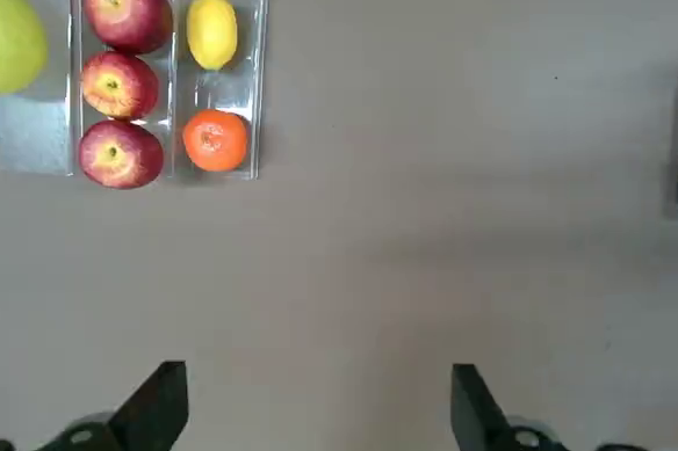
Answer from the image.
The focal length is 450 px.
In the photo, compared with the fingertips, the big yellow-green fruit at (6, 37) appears higher.
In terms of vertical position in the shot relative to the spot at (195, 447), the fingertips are further up.
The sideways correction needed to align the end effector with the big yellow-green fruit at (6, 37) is 290 mm left.
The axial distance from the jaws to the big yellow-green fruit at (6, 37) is 251 mm.
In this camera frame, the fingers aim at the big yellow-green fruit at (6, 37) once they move up.
